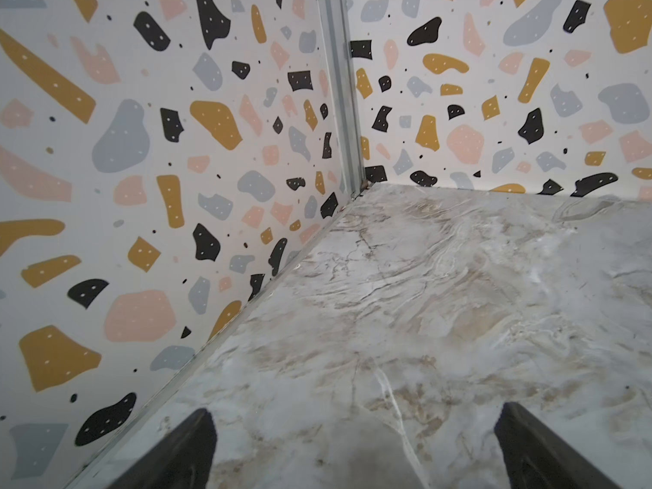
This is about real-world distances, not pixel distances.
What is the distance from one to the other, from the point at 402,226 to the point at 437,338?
0.617ft

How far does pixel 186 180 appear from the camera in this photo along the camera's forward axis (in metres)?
0.328

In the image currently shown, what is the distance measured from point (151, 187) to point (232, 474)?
0.803 ft

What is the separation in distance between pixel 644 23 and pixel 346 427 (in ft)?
1.641

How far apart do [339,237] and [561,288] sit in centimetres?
26.0

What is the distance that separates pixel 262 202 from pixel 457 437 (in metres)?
0.339

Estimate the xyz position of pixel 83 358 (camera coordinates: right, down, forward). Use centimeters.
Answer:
(-20.7, 9.3, 26.9)

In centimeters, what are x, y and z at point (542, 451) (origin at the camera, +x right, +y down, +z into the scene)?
(5.5, 4.9, 6.5)

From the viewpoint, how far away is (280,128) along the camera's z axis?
0.426 metres

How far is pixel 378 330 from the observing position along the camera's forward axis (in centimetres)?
26.0

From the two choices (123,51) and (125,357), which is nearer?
(123,51)

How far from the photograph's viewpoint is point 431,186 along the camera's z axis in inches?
20.51

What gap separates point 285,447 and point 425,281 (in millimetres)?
193

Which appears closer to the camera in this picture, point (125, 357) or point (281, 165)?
point (125, 357)

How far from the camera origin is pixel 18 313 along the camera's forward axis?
0.772 feet

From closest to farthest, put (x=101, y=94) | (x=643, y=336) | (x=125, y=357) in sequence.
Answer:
1. (x=643, y=336)
2. (x=101, y=94)
3. (x=125, y=357)

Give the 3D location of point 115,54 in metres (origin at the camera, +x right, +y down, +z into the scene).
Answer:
(-0.173, -0.148, 0.269)

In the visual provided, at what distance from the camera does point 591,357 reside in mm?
195

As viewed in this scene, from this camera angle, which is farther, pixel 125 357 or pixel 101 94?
pixel 125 357

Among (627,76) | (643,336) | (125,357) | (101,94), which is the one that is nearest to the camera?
(643,336)

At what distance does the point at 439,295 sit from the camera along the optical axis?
27.9 centimetres

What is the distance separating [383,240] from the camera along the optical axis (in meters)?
0.379

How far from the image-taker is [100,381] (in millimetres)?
280
